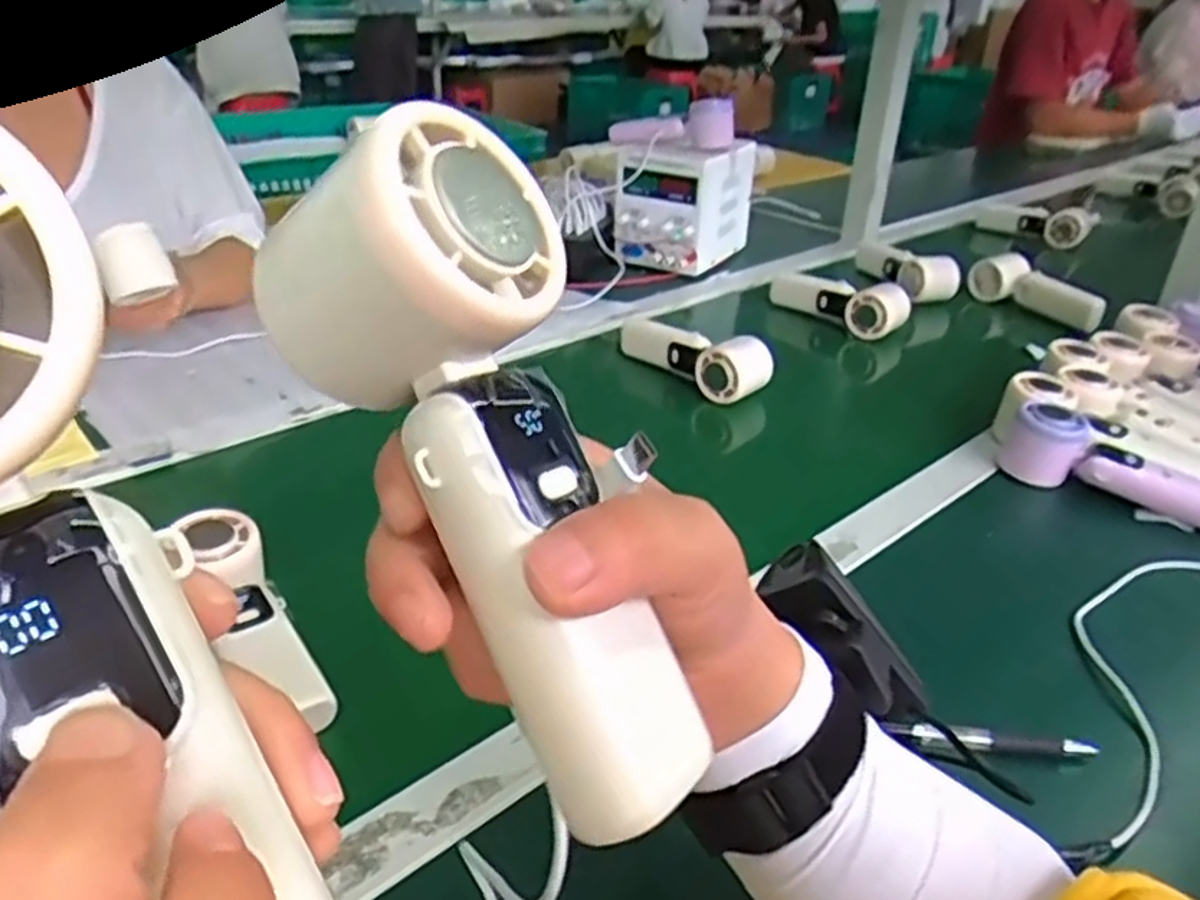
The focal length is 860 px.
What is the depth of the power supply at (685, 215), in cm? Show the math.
Opposite edges: (613, 205), (751, 205)
Real span ≈ 19.8 cm
Span in the image = 751 − 613 = 138 px
Depth = focal length × real span ÷ span in the image = 860 × 19.8 ÷ 138 = 123.4 cm
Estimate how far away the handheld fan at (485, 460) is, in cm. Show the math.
Opposite edges: (340, 156), (709, 763)
Real span ≈ 16.6 cm
Span in the image = √((709 − 340)² + (763 − 156)²) = 710 px
Depth = focal length × real span ÷ span in the image = 860 × 16.6 ÷ 710 = 20.1 cm
